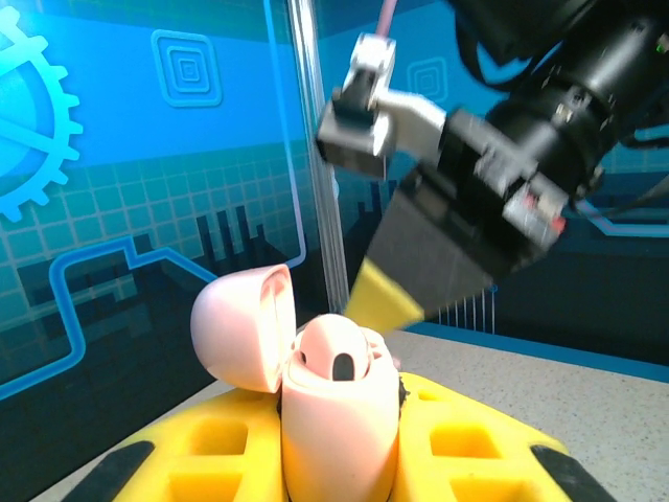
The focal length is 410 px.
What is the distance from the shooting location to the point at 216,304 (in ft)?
0.229

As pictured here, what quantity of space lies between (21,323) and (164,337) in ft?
0.652

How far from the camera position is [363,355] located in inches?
2.69

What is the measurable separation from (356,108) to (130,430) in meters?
0.634

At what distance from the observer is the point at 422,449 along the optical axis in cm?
6.0

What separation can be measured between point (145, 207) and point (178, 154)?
105mm

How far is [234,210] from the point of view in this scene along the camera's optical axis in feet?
2.484

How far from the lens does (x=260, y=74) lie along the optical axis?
784mm

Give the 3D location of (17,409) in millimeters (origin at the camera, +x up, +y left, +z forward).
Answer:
(-200, 399, 507)

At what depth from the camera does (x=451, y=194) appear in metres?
0.184

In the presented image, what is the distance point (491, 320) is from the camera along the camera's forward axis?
2.573ft

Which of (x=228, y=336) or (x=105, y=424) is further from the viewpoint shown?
(x=105, y=424)

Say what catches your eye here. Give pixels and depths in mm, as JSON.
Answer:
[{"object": "open pink case", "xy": [340, 387], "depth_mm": 62}]

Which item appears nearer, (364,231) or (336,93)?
(336,93)

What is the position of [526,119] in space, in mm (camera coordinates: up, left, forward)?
(60, -88, 186)

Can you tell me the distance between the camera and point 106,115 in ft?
1.881

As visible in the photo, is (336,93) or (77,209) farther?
(77,209)
